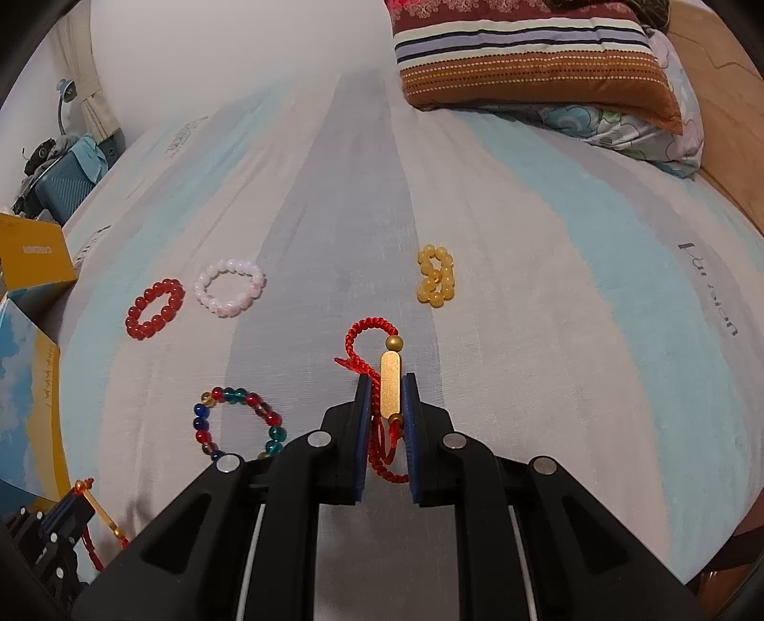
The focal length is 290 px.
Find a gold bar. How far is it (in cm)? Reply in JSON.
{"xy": [391, 361], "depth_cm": 12.5}
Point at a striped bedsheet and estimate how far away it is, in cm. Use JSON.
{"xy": [598, 337], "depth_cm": 17.8}
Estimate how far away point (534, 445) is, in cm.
14.4
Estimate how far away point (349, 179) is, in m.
0.343
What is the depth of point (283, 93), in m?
0.716
